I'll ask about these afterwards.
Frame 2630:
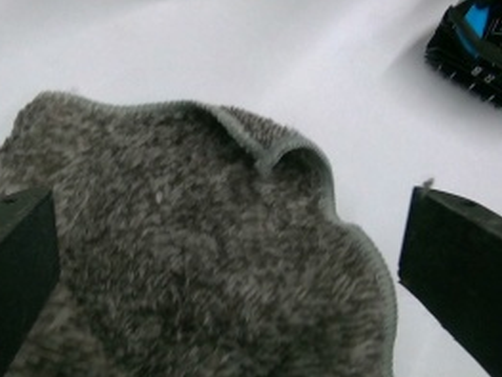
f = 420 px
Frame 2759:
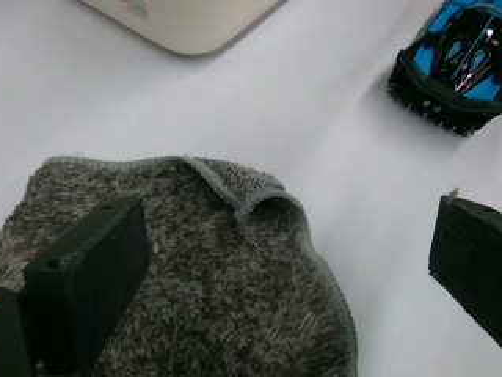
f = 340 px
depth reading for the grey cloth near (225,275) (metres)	0.139
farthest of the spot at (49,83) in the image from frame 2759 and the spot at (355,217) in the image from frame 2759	spot at (49,83) in the image from frame 2759
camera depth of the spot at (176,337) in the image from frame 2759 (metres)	0.121
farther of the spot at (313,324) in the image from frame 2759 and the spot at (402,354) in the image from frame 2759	spot at (402,354) in the image from frame 2759
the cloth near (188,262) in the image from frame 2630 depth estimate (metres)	0.132
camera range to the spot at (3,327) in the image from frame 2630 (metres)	0.067
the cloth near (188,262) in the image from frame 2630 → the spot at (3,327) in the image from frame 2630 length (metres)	0.069
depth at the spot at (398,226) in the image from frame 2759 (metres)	0.184
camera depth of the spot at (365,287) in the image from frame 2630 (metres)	0.129
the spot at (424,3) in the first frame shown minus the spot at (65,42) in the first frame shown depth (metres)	0.055
